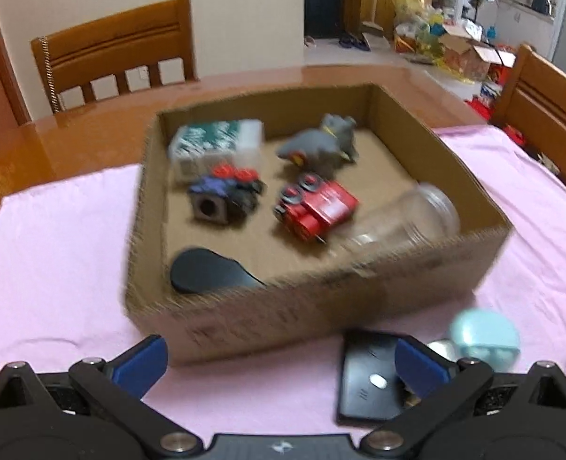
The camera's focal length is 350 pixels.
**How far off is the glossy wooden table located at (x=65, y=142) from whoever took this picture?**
Maybe 441 mm.

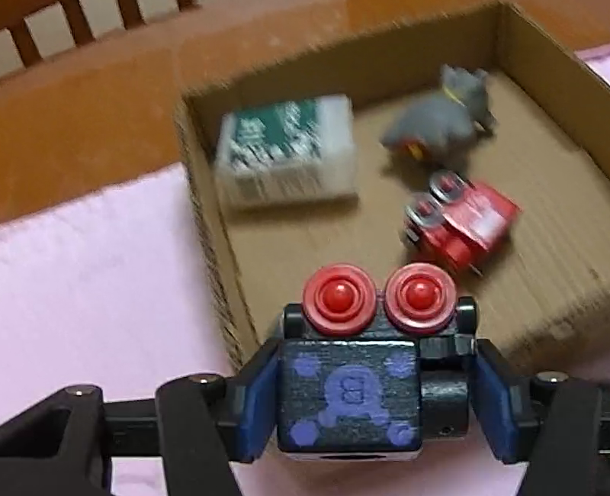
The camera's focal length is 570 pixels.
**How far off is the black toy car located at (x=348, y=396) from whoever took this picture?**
Maybe 123 mm.

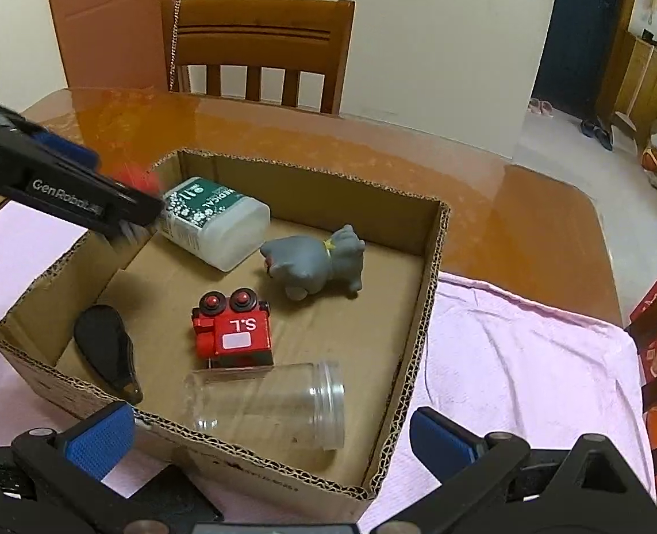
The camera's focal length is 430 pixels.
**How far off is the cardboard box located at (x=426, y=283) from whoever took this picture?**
Maybe 292 mm.

